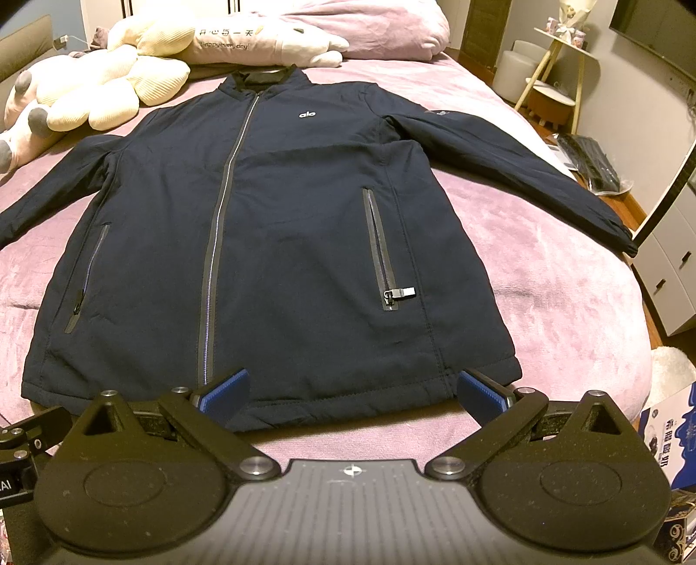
Question: Let me know the depth of the spot at (506, 367). (Unit: centimeters) Number only.
Answer: 25.5

Question: Which of these is closer to the viewer: the spot at (419, 255) or the spot at (347, 414)?
Answer: spot at (347, 414)

Question: Quick one: depth of the spot at (122, 310)? (Unit: centimeters) Number only.
Answer: 27.1

Question: what's the real distance the spot at (287, 399) to the spot at (419, 255)
(Unit: centimeters) Number only.
Answer: 18.5

Question: please estimate depth for the spot at (287, 399)
(Unit: centimeters) Number only.
Answer: 24.8

Question: does the spot at (381, 37) sit further than 40 cm away from the lens
Answer: Yep

Question: is the camera less than 40 cm away from the spot at (256, 76)
Answer: Nope

